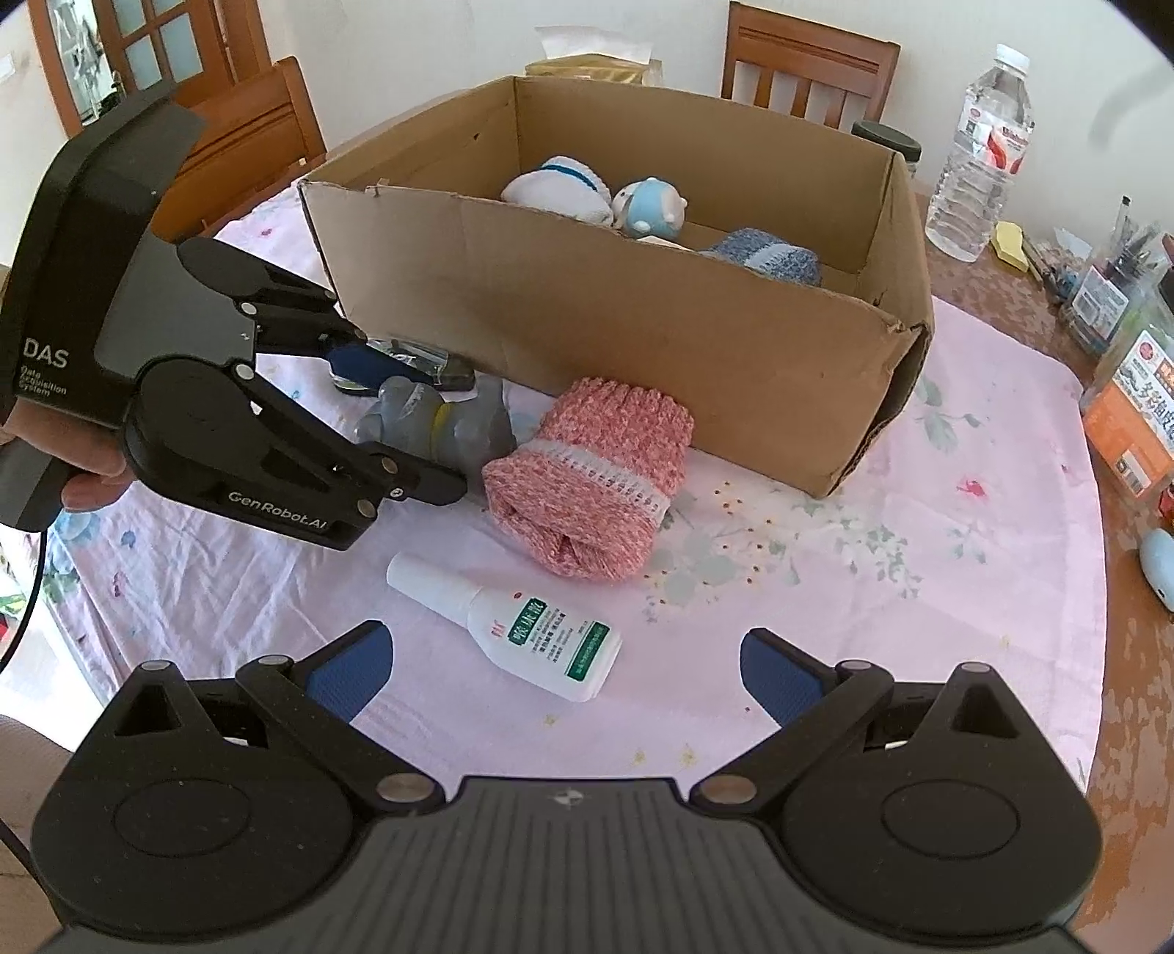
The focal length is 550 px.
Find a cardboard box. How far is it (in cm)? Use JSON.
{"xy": [624, 309], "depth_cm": 19.6}
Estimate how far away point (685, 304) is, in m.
0.180
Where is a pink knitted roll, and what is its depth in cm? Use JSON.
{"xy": [595, 478], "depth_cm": 20.1}
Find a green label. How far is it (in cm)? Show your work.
Location: (529, 624)
Edges: (513, 642), (539, 599)
Size in pixels = √((539 - 513)² + (642 - 599)²) = 50 px
Actual size ≈ 1.8 cm
Distance from the camera = focal length × actual size / size in pixels = 550 × 1.8 / 50 = 19.8 cm
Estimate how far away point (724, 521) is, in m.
0.227
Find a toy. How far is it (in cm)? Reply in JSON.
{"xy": [434, 426], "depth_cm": 21.8}
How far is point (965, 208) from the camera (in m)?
0.331
